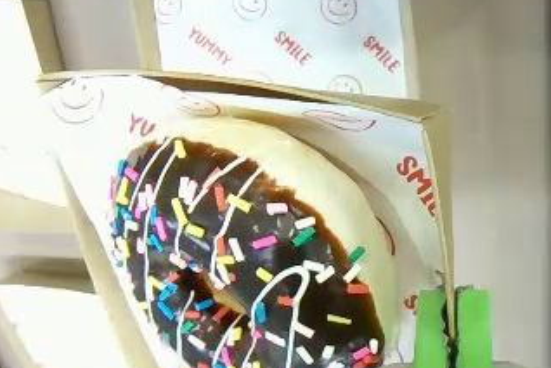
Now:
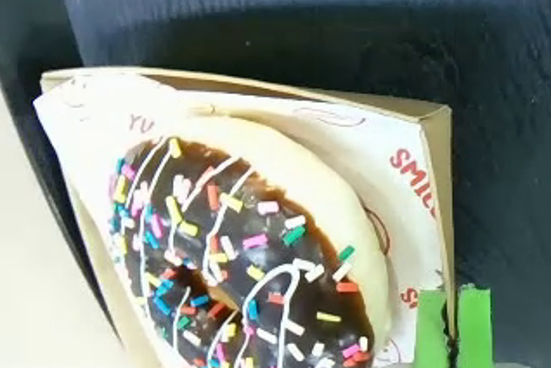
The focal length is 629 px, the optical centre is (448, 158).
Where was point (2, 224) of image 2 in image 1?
hidden
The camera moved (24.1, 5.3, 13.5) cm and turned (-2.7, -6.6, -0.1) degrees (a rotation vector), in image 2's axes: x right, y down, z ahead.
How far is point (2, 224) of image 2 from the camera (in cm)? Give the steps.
Match in image 1: hidden, so can't triangulate
Estimated depth ≈ 24.7 cm
